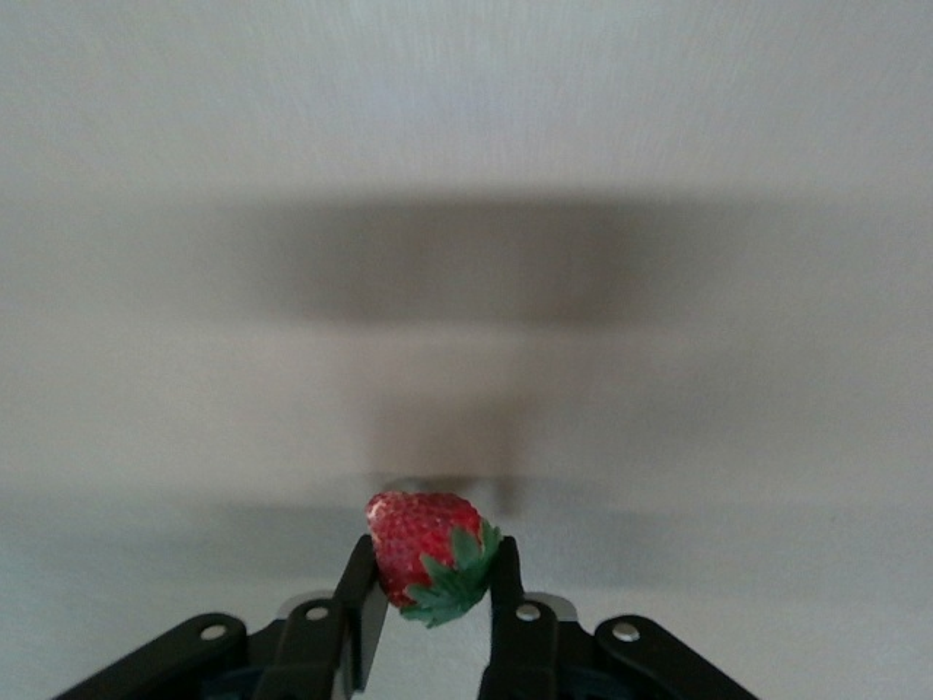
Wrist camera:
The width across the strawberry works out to 1.2 in.
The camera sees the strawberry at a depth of 5.4 in.
